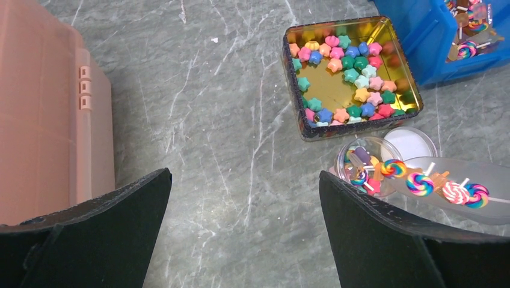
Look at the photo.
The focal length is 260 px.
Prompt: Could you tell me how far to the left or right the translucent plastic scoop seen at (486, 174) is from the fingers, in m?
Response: 0.251 m to the right.

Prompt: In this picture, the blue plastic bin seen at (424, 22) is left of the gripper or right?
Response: Right.

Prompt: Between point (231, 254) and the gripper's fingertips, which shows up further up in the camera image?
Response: The gripper's fingertips.

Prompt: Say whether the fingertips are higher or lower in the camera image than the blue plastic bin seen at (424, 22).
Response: Lower.

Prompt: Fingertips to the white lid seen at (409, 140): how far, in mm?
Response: 353 mm.

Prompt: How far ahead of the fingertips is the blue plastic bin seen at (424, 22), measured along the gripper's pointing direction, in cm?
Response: 28.8 cm.

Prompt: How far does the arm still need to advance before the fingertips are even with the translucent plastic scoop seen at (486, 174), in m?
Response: 0.070 m.

